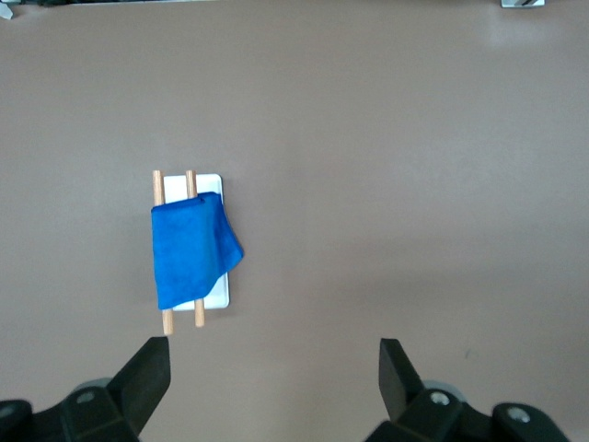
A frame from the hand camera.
Tell me how far into the scene the surface at (368, 272) sits, measured from the camera. Measure in cm. Just the number.
66.3
rods visible?
yes
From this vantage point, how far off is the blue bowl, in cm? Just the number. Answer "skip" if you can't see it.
skip
Give an estimate of the distance between the surface at (153, 74) and the surface at (422, 279). Measure in cm. Just the number.
61.6
